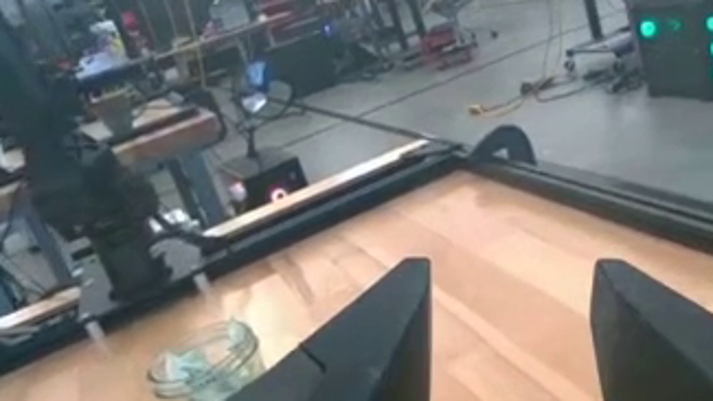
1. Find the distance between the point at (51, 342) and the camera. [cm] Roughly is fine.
71 cm
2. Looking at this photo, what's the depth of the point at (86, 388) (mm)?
600 mm
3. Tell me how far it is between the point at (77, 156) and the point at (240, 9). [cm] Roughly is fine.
416 cm
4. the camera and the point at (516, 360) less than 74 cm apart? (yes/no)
Yes
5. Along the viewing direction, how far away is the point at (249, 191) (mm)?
2752 mm
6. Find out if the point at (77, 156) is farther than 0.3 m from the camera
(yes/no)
Yes
